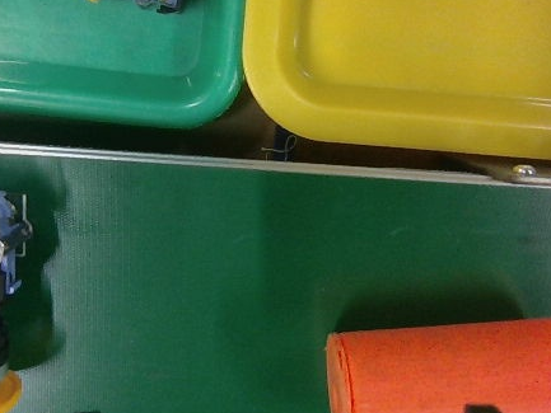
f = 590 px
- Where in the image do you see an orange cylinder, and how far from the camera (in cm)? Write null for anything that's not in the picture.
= (462,393), 19.1 cm
